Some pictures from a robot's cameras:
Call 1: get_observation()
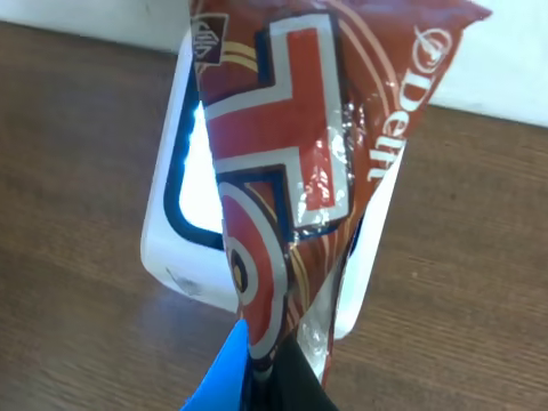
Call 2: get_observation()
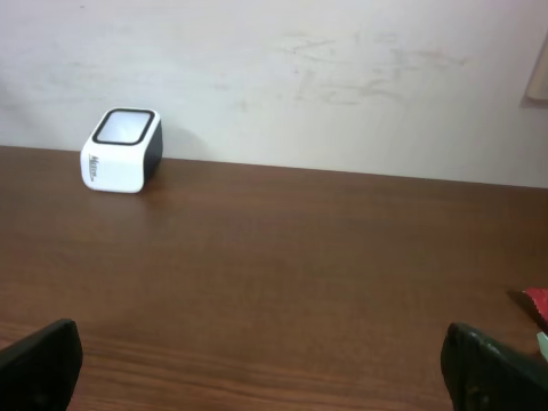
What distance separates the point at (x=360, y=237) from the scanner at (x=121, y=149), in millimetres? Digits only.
341
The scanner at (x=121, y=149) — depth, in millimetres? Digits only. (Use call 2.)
502
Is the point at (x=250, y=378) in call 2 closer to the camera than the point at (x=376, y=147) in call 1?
No
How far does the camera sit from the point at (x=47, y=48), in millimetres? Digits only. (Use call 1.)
258
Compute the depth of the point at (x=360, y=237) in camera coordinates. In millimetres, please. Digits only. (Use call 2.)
469
